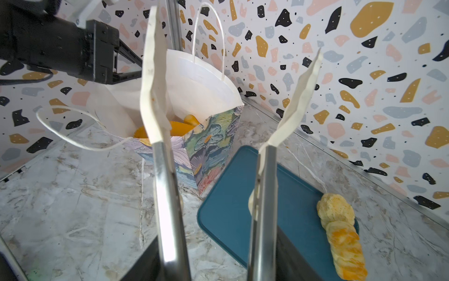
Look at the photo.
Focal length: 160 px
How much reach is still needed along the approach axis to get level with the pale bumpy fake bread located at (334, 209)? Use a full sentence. The fingertips would draw even with the pale bumpy fake bread located at (334, 209) after a forward move of 21.6 cm.
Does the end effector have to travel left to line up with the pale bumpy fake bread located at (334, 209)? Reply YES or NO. NO
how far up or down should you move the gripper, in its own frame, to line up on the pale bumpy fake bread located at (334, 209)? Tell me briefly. It's 23.9 cm down in the gripper's frame.
